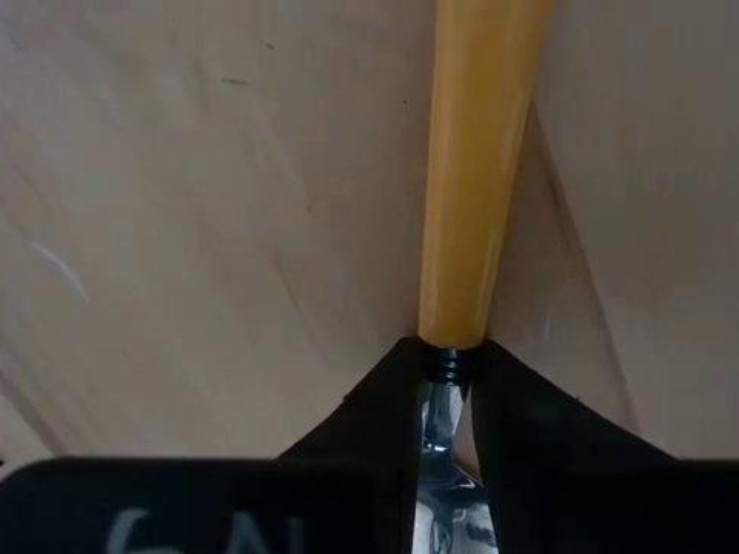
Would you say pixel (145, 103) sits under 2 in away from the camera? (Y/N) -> N
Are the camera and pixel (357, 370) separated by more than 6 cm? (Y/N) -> Y
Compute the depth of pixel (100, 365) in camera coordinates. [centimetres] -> 12.2 cm
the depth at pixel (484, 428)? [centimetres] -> 8.9 cm
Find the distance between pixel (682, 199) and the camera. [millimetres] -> 89 mm
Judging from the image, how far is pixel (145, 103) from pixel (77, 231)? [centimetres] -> 3.2 cm
